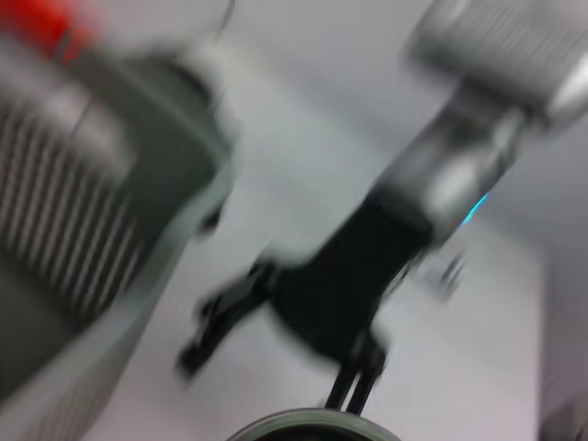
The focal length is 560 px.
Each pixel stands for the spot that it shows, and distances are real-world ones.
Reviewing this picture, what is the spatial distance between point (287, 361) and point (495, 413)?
20.6cm

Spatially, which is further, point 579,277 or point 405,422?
point 579,277

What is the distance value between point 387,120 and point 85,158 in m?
0.57

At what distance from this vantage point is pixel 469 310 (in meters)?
0.60

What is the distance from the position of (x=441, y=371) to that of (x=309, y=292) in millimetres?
270

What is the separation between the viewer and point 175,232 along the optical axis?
23.1cm

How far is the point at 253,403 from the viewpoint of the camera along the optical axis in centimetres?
40.8

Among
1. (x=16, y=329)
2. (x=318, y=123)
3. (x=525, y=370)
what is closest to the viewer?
(x=16, y=329)

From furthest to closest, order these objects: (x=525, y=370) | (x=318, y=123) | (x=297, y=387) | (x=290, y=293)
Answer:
(x=318, y=123), (x=525, y=370), (x=297, y=387), (x=290, y=293)

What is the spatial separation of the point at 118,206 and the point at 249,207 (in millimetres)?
220

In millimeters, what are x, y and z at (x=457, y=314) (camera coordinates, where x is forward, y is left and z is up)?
(584, -176, -94)

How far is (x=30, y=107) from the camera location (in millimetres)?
342

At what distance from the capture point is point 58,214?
1.230ft

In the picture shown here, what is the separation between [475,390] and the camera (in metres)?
0.52

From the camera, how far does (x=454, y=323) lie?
0.57 m

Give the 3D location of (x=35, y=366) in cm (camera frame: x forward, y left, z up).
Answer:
(35.8, 16.0, -9.0)

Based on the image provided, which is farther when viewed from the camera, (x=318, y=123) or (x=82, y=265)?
(x=318, y=123)

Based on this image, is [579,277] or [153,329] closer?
[153,329]

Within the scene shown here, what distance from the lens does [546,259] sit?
2.444 feet

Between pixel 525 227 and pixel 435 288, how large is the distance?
10.08 inches

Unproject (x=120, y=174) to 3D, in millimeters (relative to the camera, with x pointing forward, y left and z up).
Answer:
(338, 101, 30)

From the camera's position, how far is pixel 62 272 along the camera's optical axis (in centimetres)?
39.1

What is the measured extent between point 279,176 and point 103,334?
0.41 meters
